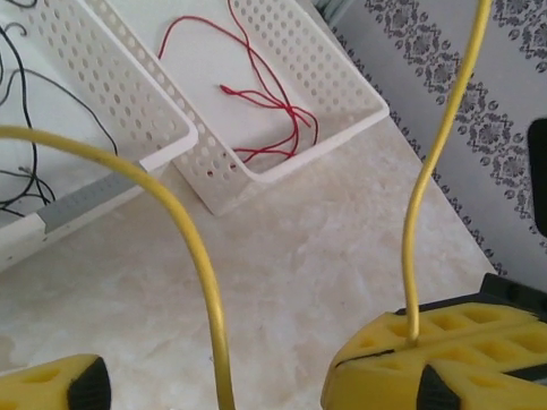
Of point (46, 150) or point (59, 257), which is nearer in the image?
point (59, 257)

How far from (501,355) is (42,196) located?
33.6 cm

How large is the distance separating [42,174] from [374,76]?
60.0 cm

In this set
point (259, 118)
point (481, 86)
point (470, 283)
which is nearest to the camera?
point (259, 118)

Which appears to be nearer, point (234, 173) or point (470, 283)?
point (234, 173)

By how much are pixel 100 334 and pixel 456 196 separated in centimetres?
58.9

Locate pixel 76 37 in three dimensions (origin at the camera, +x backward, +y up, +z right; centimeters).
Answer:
(-38.5, 14.6, -17.2)

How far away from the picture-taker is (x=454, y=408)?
0.08 meters

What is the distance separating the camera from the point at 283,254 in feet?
1.45

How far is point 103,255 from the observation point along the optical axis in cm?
34.8

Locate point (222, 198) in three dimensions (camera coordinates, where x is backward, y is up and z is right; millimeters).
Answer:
(-398, 5, -46)

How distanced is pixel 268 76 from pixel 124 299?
358mm

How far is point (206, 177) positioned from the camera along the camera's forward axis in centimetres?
39.9

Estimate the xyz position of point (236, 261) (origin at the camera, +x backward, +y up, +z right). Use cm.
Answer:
(-40.9, -5.2, -3.5)

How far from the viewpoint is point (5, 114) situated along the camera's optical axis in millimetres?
364

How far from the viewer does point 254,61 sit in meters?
0.58

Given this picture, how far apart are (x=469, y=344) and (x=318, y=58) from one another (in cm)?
49.4

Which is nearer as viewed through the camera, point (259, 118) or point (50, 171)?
point (50, 171)

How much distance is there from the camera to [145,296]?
348 mm

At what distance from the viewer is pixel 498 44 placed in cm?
63.4

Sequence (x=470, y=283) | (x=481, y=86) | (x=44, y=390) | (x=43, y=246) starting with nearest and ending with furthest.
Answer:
(x=44, y=390), (x=43, y=246), (x=470, y=283), (x=481, y=86)

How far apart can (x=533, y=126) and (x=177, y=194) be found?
32.0 cm

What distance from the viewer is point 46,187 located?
1.148 ft
